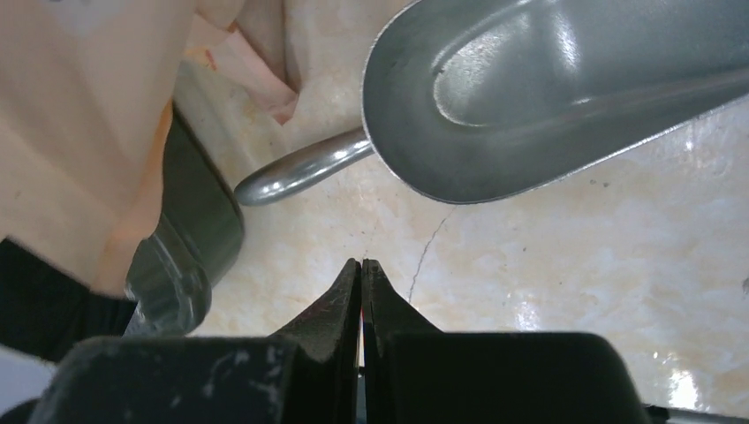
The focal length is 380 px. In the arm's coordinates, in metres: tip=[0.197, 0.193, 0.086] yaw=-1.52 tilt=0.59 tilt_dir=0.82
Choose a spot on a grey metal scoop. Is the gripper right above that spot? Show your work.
Grey metal scoop: at (516, 88)
Going straight down, the gripper lands at: (423, 197)
Offset right in the picture ≈ 0.039 m
Offset up in the picture ≈ 0.061 m
Picture right, in the arm's axes = (cos(yaw), sin(yaw)) = (cos(-1.52), sin(-1.52)) = (0.051, -0.999)
Picture up, in the arm's axes = (-sin(yaw), cos(yaw)) = (0.999, 0.051)
Move = offset right × picture right + offset up × picture up = 0.039 × (0.051, -0.999) + 0.061 × (0.999, 0.051) = (0.063, -0.036) m
Target = tip + move = (0.197, 0.193) + (0.063, -0.036) = (0.260, 0.157) m
Distance to move = √(0.063² + (-0.036)²) = 0.073 m
Lined up (within 0.02 m)? 0.073 ≥ 0.02, so no
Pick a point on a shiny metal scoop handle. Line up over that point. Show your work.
Shiny metal scoop handle: at (307, 165)
Going straight down, the gripper lands at: (423, 197)
Offset right in the picture ≈ -0.046 m
Offset up in the picture ≈ 0.024 m
Picture right, in the arm's axes = (cos(yaw), sin(yaw)) = (cos(-1.52), sin(-1.52)) = (0.051, -0.999)
Picture up, in the arm's axes = (-sin(yaw), cos(yaw)) = (0.999, 0.051)
Move = offset right × picture right + offset up × picture up = -0.046 × (0.051, -0.999) + 0.024 × (0.999, 0.051) = (0.022, 0.047) m
Target = tip + move = (0.197, 0.193) + (0.022, 0.047) = (0.219, 0.240) m
Distance to move = √(0.022² + 0.047²) = 0.052 m
Lined up before moving (within 0.02 m)? 0.052 ≥ 0.02, so no
